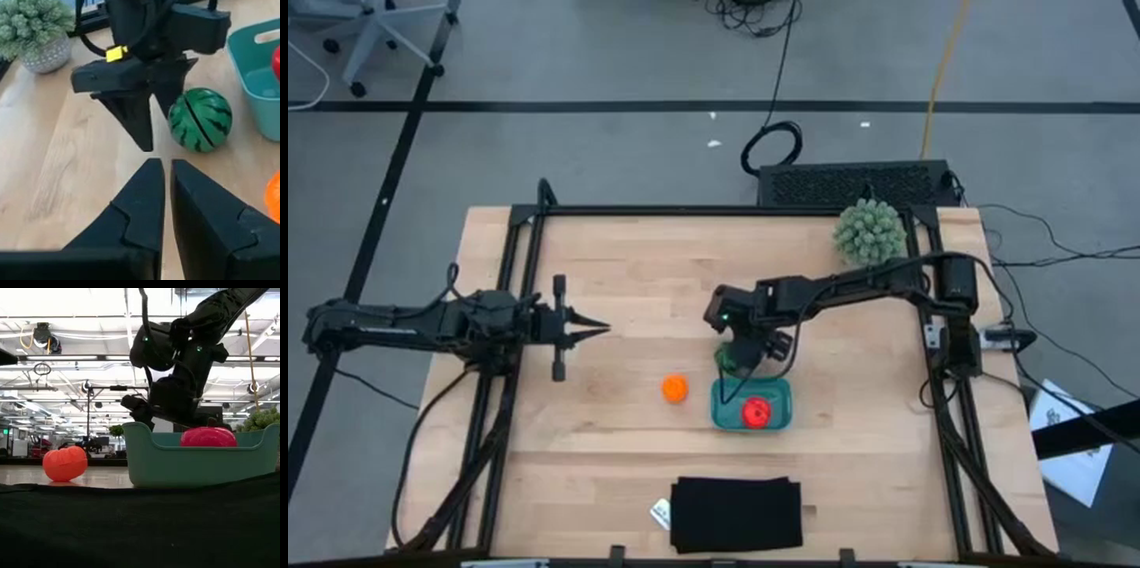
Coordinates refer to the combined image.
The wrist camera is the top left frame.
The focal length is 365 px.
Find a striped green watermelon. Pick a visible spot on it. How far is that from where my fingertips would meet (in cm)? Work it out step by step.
Where the fingertips would meet: at (169, 178), depth ≈ 11.0 cm
Striped green watermelon: at (200, 119), depth ≈ 34.2 cm
Ahead = object depth - fingertip depth = 34.2 - 11.0 = 23.2 cm
Right of the fingertips ≈ 5.1 cm
Down from the fingertips ≈ -1.4 cm
Distance = sqrt(ahead^2 + right^2 + down^2) = sqrt(23.2^2 + 5.1^2 + (-1.4)^2) = 23.8 cm
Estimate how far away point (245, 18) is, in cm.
58.2
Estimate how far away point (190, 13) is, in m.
0.318
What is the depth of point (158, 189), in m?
0.083
